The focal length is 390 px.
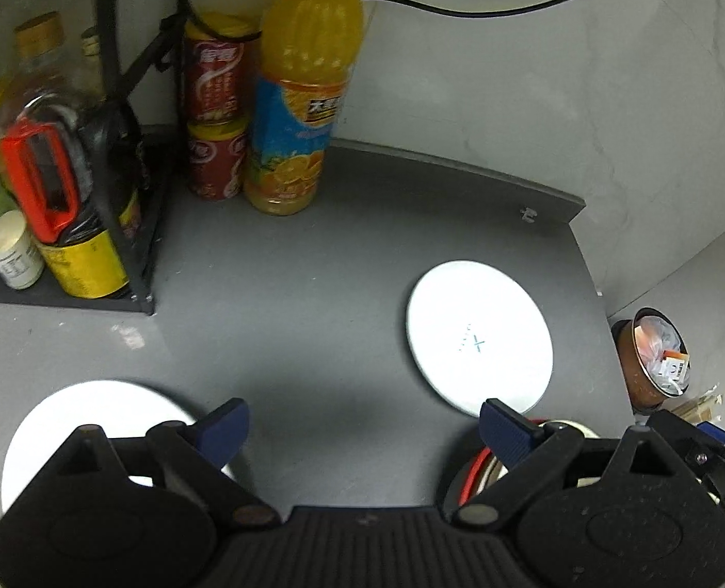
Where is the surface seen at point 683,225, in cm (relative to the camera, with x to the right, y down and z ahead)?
(69.3, -16.1, 60.5)

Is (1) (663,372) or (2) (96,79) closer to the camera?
(2) (96,79)

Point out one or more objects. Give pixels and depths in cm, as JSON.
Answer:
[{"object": "grey counter", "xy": [293, 303], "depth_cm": 35.6}, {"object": "white plate", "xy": [479, 339], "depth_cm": 39.0}, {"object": "bowl", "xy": [479, 473], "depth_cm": 23.8}, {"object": "orange juice bottle", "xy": [303, 97], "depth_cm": 27.3}]

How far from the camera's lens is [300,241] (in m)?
0.393

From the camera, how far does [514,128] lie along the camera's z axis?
1.371ft

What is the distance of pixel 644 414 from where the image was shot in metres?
0.685

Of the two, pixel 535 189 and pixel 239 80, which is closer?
pixel 239 80

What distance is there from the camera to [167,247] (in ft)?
1.136

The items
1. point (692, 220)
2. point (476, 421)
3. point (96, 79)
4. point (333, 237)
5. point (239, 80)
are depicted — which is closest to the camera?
point (96, 79)

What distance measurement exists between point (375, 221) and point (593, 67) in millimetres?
329

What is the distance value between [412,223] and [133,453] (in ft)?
1.331

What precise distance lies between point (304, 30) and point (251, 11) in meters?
0.091

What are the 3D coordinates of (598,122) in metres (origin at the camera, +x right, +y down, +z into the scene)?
(0.310, -0.232, 0.401)

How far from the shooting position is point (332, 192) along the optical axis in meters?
0.438

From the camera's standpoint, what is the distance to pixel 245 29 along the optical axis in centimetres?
25.2

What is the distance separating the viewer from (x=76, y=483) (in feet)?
0.181

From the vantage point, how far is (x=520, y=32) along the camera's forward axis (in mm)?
302

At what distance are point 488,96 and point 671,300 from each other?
83.6cm
